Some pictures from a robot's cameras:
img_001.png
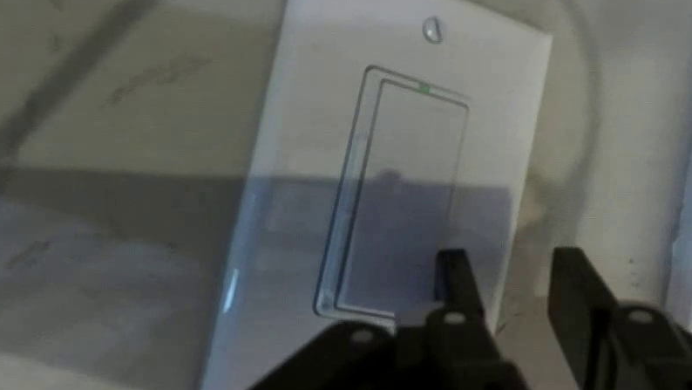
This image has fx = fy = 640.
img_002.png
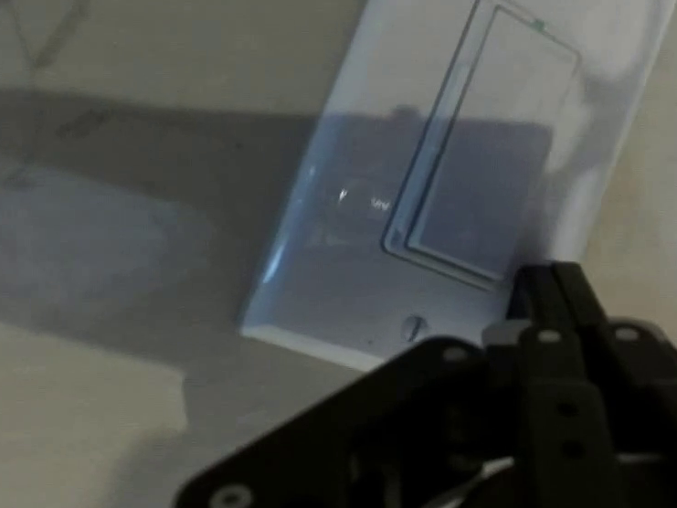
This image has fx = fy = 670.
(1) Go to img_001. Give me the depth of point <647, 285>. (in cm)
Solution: approx. 20.6 cm
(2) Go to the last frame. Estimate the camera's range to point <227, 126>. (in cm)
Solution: approx. 14.7 cm
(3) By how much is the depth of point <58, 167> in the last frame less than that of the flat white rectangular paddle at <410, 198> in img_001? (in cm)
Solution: 3.3 cm
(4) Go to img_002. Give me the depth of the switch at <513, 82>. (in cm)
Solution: approx. 15.9 cm
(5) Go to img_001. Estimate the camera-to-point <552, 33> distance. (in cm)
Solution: approx. 19.4 cm
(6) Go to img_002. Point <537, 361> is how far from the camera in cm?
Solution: approx. 11.5 cm
